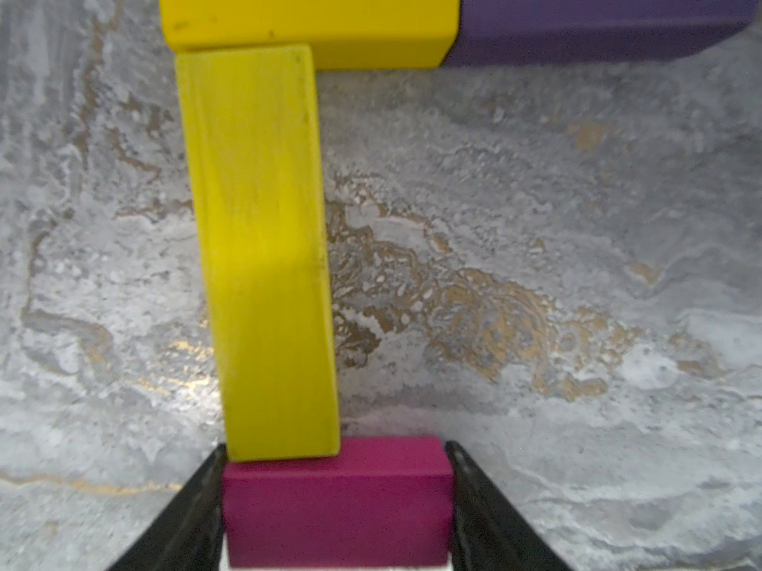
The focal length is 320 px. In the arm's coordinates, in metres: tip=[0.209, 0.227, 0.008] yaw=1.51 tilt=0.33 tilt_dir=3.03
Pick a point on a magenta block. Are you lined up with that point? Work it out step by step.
Magenta block: at (336, 498)
Spot straight below the gripper: (342, 461)
Offset right in the picture ~ -0.001 m
Offset up in the picture ~ 0.000 m
Picture right, in the arm's axes = (cos(yaw), sin(yaw)) = (cos(1.51), sin(1.51)) = (0.061, 0.998)
Picture up, in the arm's axes = (-sin(yaw), cos(yaw)) = (-0.998, 0.061)
Move = offset right * picture right + offset up * picture up = -0.001 * (0.061, 0.998) + 0.000 * (-0.998, 0.061) = (0.000, -0.001) m
Goal = tip + move = (0.209, 0.227) + (0.000, -0.001) = (0.209, 0.226) m
Distance to move = sqrt(0.000**2 + (-0.001)**2) = 0.001 m
Lined up (within 0.02 m)? 0.001 < 0.02, so yes
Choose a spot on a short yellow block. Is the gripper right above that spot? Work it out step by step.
Short yellow block: at (308, 29)
Spot straight below the gripper: (342, 461)
Offset right in the picture ~ -0.007 m
Offset up in the picture ~ 0.102 m
Picture right, in the arm's axes = (cos(yaw), sin(yaw)) = (cos(1.51), sin(1.51)) = (0.061, 0.998)
Picture up, in the arm's axes = (-sin(yaw), cos(yaw)) = (-0.998, 0.061)
Move = offset right * picture right + offset up * picture up = -0.007 * (0.061, 0.998) + 0.102 * (-0.998, 0.061) = (-0.102, -0.001) m
Goal = tip + move = (0.209, 0.227) + (-0.102, -0.001) = (0.107, 0.226) m
Distance to move = sqrt((-0.102)**2 + (-0.001)**2) = 0.102 m
Lined up (within 0.02 m)? 0.102 >= 0.02, so no
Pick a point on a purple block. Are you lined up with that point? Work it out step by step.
Purple block: at (591, 29)
Spot straight below the gripper: (342, 461)
Offset right in the picture ~ 0.052 m
Offset up in the picture ~ 0.102 m
Picture right, in the arm's axes = (cos(yaw), sin(yaw)) = (cos(1.51), sin(1.51)) = (0.061, 0.998)
Picture up, in the arm's axes = (-sin(yaw), cos(yaw)) = (-0.998, 0.061)
Move = offset right * picture right + offset up * picture up = 0.052 * (0.061, 0.998) + 0.102 * (-0.998, 0.061) = (-0.099, 0.058) m
Goal = tip + move = (0.209, 0.227) + (-0.099, 0.058) = (0.110, 0.285) m
Distance to move = sqrt((-0.099)**2 + 0.058**2) = 0.115 m
Lined up (within 0.02 m)? 0.115 >= 0.02, so no
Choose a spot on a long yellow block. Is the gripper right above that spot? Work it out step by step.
Long yellow block: at (263, 248)
Spot straight below the gripper: (342, 461)
Offset right in the picture ~ -0.019 m
Offset up in the picture ~ 0.059 m
Picture right, in the arm's axes = (cos(yaw), sin(yaw)) = (cos(1.51), sin(1.51)) = (0.061, 0.998)
Picture up, in the arm's axes = (-sin(yaw), cos(yaw)) = (-0.998, 0.061)
Move = offset right * picture right + offset up * picture up = -0.019 * (0.061, 0.998) + 0.059 * (-0.998, 0.061) = (-0.060, -0.015) m
Goal = tip + move = (0.209, 0.227) + (-0.060, -0.015) = (0.149, 0.212) m
Distance to move = sqrt((-0.060)**2 + (-0.015)**2) = 0.062 m
Lined up (within 0.02 m)? 0.062 >= 0.02, so no
